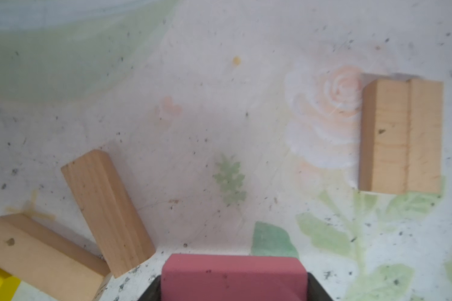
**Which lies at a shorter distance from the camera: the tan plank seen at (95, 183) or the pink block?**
pink block

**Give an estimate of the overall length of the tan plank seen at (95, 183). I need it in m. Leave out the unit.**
0.074

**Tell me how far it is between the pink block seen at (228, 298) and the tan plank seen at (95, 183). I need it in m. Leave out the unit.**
0.106

